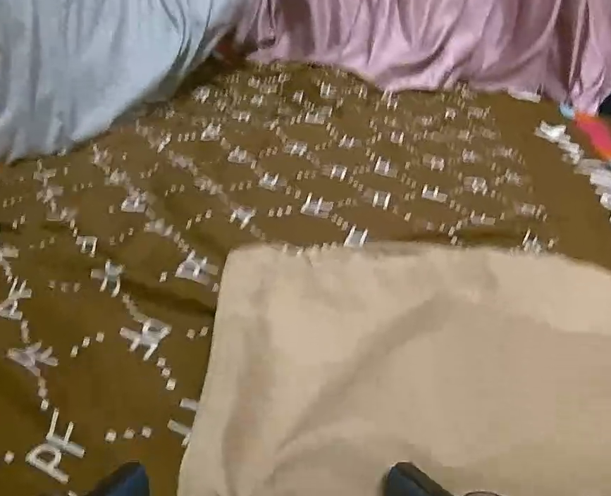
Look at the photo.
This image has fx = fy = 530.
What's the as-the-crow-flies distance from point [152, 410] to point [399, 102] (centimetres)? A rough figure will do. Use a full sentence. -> The distance of point [152, 410] from point [399, 102] is about 74 centimeters.
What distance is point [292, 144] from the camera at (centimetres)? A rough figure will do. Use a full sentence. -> Point [292, 144] is at a depth of 63 centimeters.
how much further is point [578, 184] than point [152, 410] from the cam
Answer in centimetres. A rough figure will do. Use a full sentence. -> The camera's distance to point [578, 184] is greater than its distance to point [152, 410] by 42 centimeters.
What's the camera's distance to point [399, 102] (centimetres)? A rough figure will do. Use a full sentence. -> Measured from the camera, point [399, 102] is 86 centimeters away.
